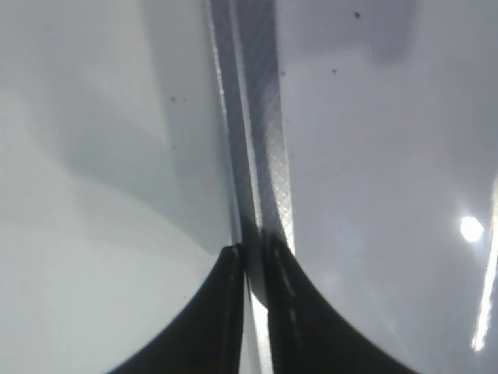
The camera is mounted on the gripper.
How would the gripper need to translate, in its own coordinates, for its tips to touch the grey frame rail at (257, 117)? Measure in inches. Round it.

Right: 0 inches / up: 2 inches / forward: 0 inches.

